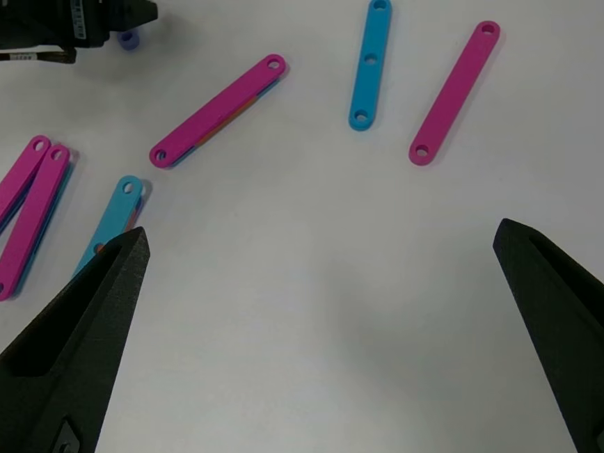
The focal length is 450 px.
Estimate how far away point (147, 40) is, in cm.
39.2
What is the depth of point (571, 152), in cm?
30.3
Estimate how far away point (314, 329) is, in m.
0.295
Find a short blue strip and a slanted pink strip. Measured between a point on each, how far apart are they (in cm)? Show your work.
Short blue strip: pixel (369, 63), depth ~ 34.1 cm
Slanted pink strip: pixel (218, 110), depth ~ 34.4 cm
Offset across the image ~ 12.0 cm
Depth offset = 34.4 - 34.1 = 0.3 cm
Distance = sqrt(offset across the image**2 + depth offset**2) = sqrt(12.0**2 + 0.3**2) = 12.0 cm
